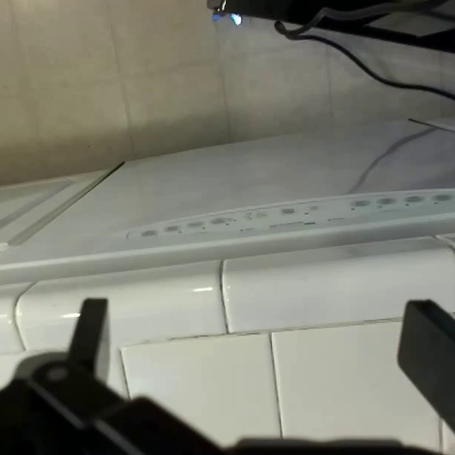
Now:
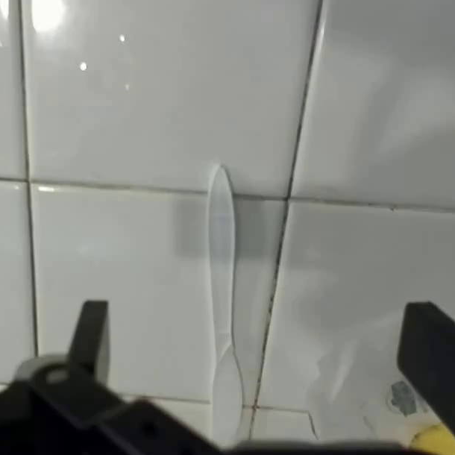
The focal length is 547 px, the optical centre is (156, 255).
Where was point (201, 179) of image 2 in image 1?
out of view
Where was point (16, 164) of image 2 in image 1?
out of view
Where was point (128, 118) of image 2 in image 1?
hidden
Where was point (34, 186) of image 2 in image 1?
out of view
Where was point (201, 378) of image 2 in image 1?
out of view
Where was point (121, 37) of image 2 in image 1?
hidden
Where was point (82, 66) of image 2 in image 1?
hidden
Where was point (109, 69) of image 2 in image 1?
hidden
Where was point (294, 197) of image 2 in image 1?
out of view
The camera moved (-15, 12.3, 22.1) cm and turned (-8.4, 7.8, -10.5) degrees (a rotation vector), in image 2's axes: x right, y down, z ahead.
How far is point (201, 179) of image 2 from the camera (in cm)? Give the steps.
Same point in image 1: out of view, so can't triangulate
Estimated depth ~ 23.4 cm
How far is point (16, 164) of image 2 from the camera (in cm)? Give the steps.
Same point in image 1: out of view, so can't triangulate
Estimated depth ~ 23.7 cm
